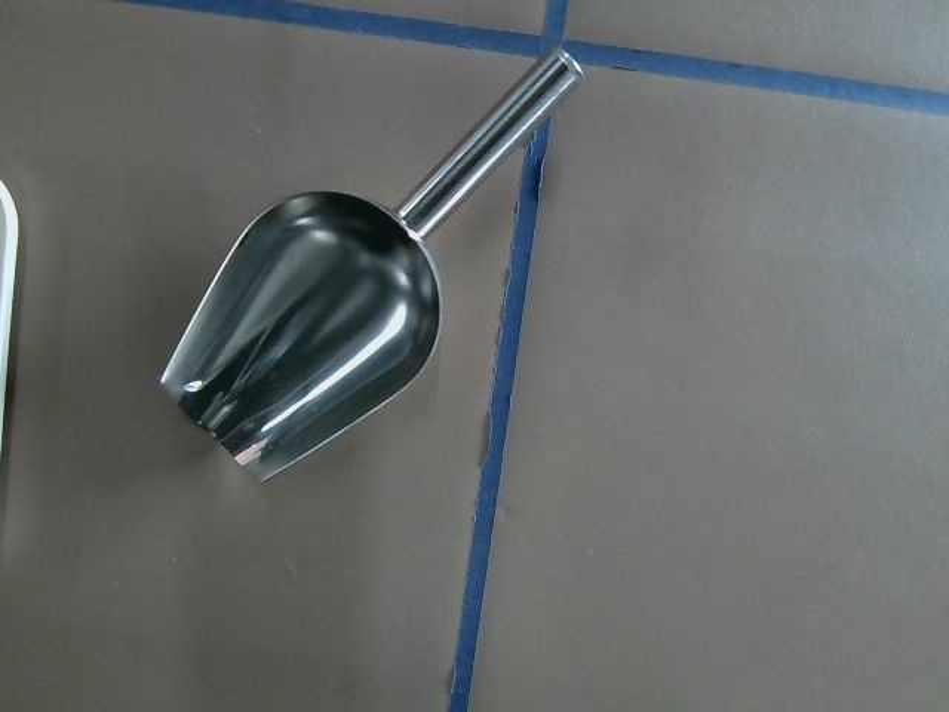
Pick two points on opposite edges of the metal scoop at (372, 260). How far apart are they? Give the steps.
Physical size ≈ 24.2 cm
Opposite edges: (204, 429), (573, 59)
Size in the image = √((573 - 204)² + (429 - 59)²) = 523 px
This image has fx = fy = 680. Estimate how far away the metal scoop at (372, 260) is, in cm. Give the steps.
Distance from the camera = focal length × physical size / size in the image = 680 × 24.2 / 523 = 31.5 cm
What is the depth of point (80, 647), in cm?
36.8
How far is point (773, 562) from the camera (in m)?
0.37
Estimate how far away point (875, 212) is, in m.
0.35
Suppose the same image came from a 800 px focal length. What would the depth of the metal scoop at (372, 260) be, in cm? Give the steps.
Distance from the camera = focal length × physical size / size in the image = 800 × 24.2 / 523 = 37.0 cm
